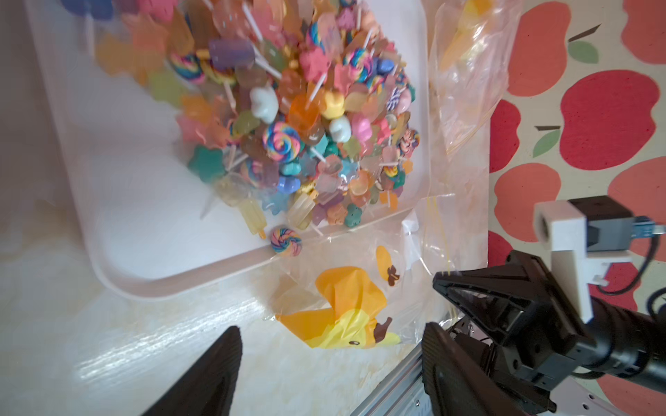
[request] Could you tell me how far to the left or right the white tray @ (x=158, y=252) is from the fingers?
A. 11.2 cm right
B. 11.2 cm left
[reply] B
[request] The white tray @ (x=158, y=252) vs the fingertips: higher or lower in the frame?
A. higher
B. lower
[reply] A
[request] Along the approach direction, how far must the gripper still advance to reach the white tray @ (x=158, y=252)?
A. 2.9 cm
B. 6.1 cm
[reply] B
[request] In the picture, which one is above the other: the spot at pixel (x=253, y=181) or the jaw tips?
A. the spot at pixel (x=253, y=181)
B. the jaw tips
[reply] A
